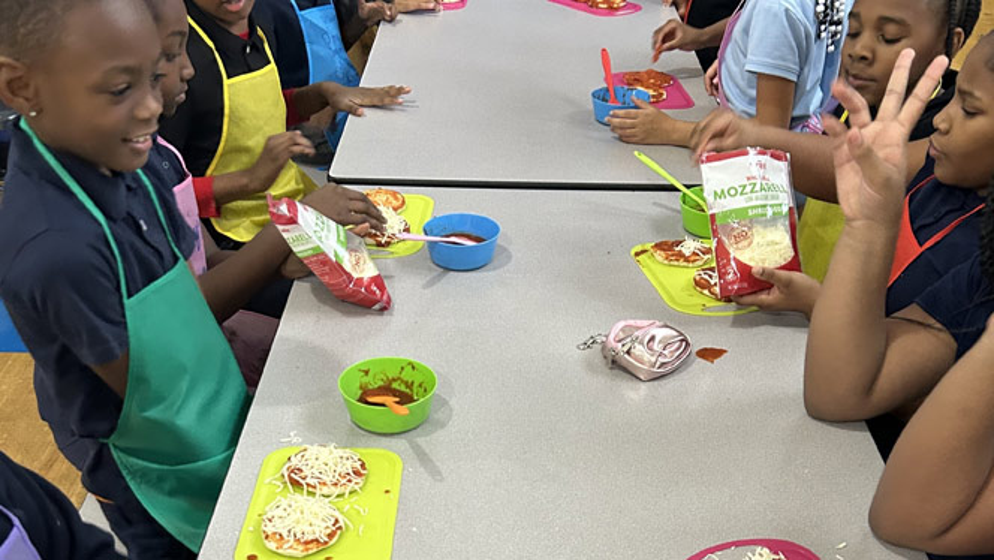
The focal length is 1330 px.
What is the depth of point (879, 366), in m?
1.74
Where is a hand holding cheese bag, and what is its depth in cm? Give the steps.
Location: (750, 216)
Endpoints: (746, 148), (755, 291)
Apparent size = √((755 − 746)² + (291 − 148)²) = 143 px
Physical size ≈ 20.7 cm
Distance from the camera = focal length × physical size / apparent size = 1330 × 20.7 / 143 = 192.5 cm
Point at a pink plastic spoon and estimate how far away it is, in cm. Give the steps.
Location: (437, 238)
Endpoints: (397, 235), (476, 243)
Apparent size = √((476 − 397)² + (243 − 235)²) = 79 px
Physical size ≈ 12.3 cm
Distance from the camera = focal length × physical size / apparent size = 1330 × 12.3 / 79 = 207.1 cm
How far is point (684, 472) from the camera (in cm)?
166.9
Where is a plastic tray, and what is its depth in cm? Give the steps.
Location: (681, 285)
Endpoints: (630, 252), (747, 312)
Apparent size = √((747 − 630)² + (312 − 252)²) = 131 px
Physical size ≈ 19.9 cm
Distance from the camera = focal length × physical size / apparent size = 1330 × 19.9 / 131 = 202.0 cm
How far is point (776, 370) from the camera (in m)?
1.84
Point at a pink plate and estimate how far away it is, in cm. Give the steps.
Location: (671, 95)
Endpoints: (613, 75), (692, 104)
Apparent size = √((692 − 613)² + (104 − 75)²) = 84 px
Physical size ≈ 17.2 cm
Distance from the camera = focal length × physical size / apparent size = 1330 × 17.2 / 84 = 272.3 cm
